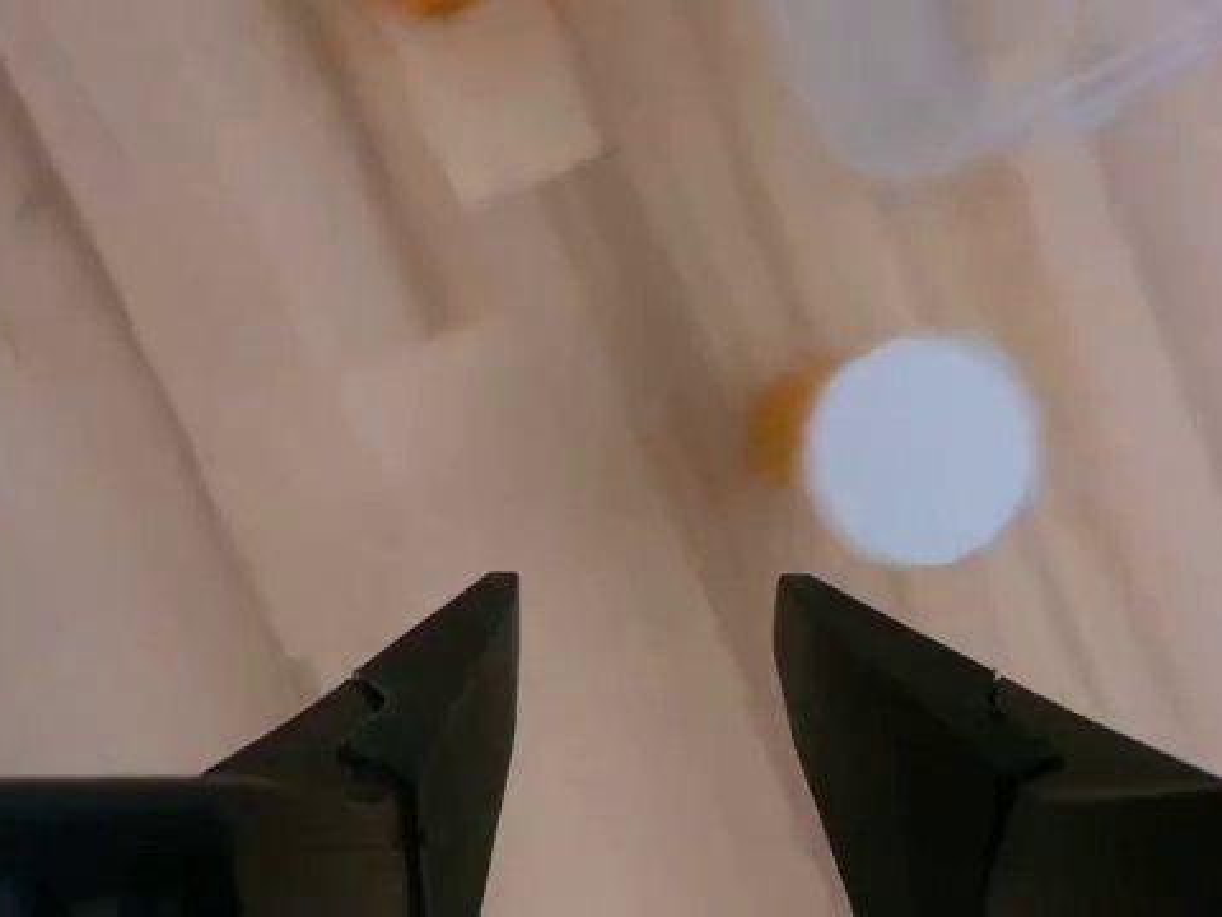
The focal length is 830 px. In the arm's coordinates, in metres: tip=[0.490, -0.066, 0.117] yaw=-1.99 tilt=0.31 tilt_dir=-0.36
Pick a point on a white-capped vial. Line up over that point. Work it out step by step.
White-capped vial: pixel (922, 447)
Spot straight below the gripper: (627, 510)
Gap right in the image: about 0.055 m
Gap up in the image: about 0.019 m
Image right, in the arm's axes = (cos(yaw), sin(yaw)) = (cos(-1.99), sin(-1.99)) = (-0.407, -0.913)
Image up, in the arm's axes = (-sin(yaw), cos(yaw)) = (0.913, -0.407)
Move = gap right * image right + gap up * image up = 0.055 * (-0.407, -0.913) + 0.019 * (0.913, -0.407) = (-0.005, -0.058) m
Target = tip + move = (0.490, -0.066) + (-0.005, -0.058) = (0.485, -0.124) m
Length of the move = sqrt((-0.005)^2 + (-0.058)^2) = 0.058 m
Already lined up (within 0.02 m)? 0.058 >= 0.02, so no
